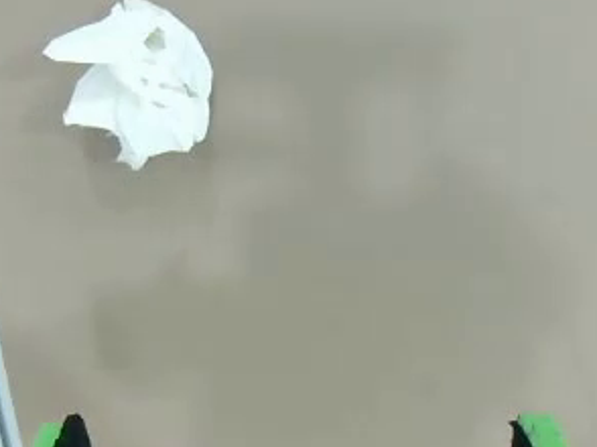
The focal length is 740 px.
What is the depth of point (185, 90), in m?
0.233
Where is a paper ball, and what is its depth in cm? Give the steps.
Location: (133, 84)
Edges: (70, 125), (201, 48)
Span in pixels = √((201 − 70)² + (125 − 48)²) = 152 px
Actual span ≈ 5.1 cm
Depth = focal length × actual span ÷ span in pixels = 740 × 5.1 ÷ 152 = 24.8 cm
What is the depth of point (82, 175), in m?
0.256
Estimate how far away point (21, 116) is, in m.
0.255
